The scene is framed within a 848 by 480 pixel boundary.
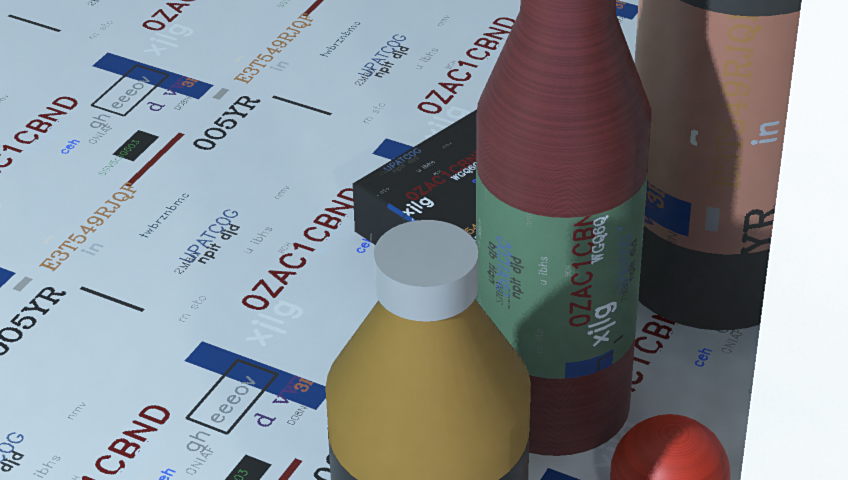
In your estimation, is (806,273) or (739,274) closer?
(806,273)

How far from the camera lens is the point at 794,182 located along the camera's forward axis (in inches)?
18.18

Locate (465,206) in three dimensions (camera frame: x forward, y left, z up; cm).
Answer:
(81.8, -1.7, 1.4)

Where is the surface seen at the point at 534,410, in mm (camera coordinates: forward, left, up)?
(732, -41, -63)

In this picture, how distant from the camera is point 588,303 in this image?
0.70m

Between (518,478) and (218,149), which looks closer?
(518,478)

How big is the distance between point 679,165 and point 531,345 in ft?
0.32

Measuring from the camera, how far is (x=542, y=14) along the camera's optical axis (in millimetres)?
641

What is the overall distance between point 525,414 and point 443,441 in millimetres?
31

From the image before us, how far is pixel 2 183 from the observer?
0.88 metres

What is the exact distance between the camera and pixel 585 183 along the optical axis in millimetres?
664

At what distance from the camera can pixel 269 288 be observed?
82.2 centimetres

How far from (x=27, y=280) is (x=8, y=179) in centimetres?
7.2

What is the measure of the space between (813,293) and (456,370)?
13.0 cm

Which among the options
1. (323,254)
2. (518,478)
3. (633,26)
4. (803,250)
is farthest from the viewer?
(633,26)

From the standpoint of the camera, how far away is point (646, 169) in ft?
2.25

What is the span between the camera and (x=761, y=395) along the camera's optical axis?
50.6cm
